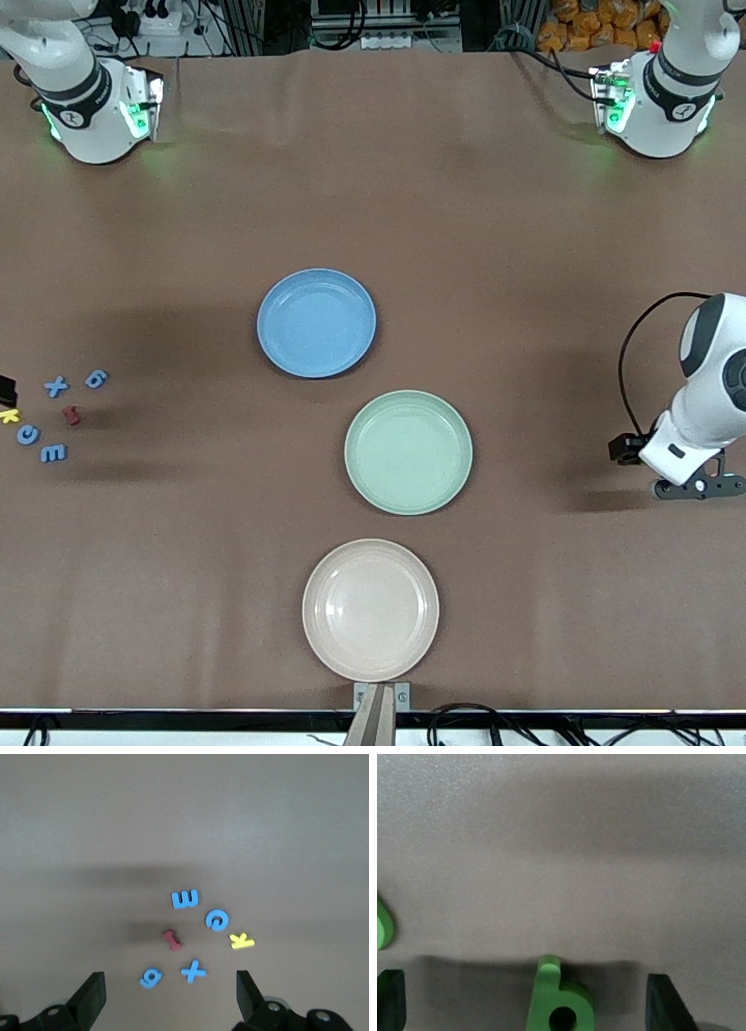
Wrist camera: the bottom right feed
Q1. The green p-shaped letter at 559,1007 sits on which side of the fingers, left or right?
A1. right

